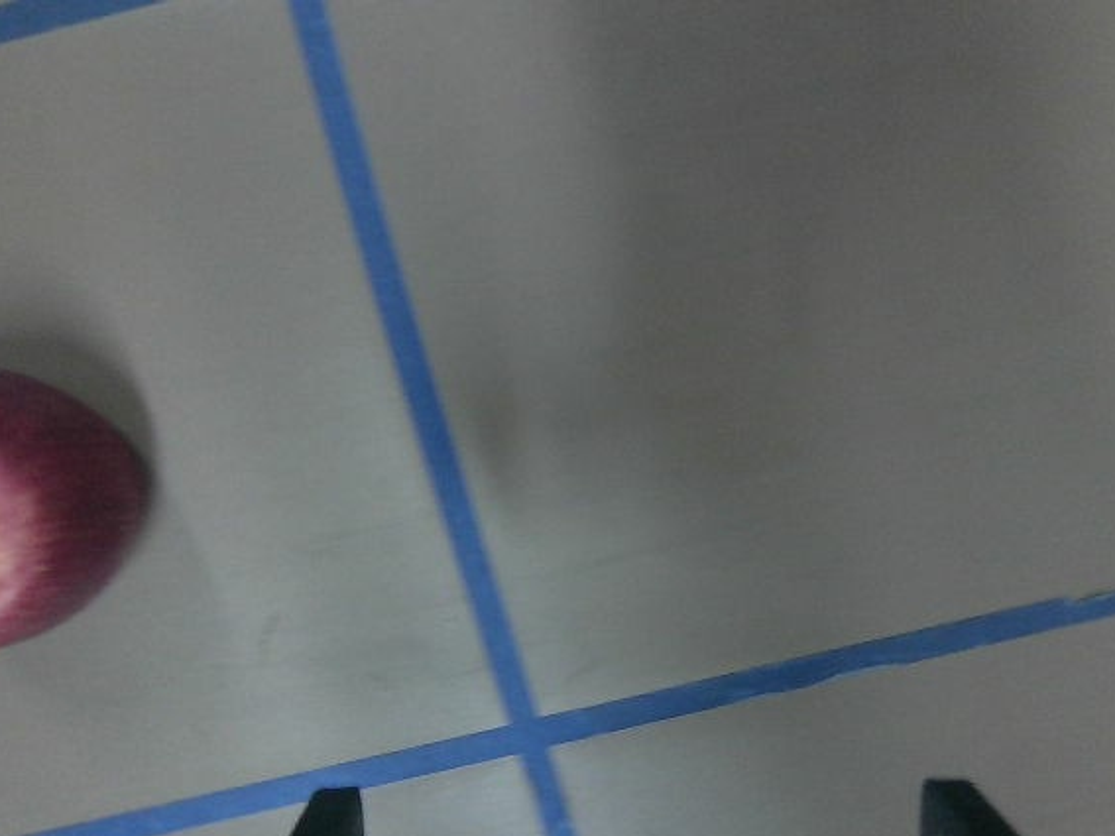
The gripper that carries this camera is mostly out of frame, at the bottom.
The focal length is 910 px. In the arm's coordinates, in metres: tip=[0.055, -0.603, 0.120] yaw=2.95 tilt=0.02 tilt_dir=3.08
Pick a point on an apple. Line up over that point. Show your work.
Apple: at (38, 482)
Where the gripper would land: (601, 616)
Error right in the image ≈ -0.139 m
Error up in the image ≈ 0.051 m
Image right, in the arm's axes = (cos(yaw), sin(yaw)) = (cos(2.95), sin(2.95)) = (-0.982, 0.190)
Image up, in the arm's axes = (-sin(yaw), cos(yaw)) = (-0.190, -0.982)
Move = error right × image right + error up × image up = -0.139 × (-0.982, 0.190) + 0.051 × (-0.190, -0.982) = (0.127, -0.076) m
New position = tip + move = (0.055, -0.603) + (0.127, -0.076) = (0.182, -0.679) m
Distance to move = √(0.127² + (-0.076)²) = 0.148 m
Lined up to begin with (within 0.02 m)? 0.148 ≥ 0.02, so no
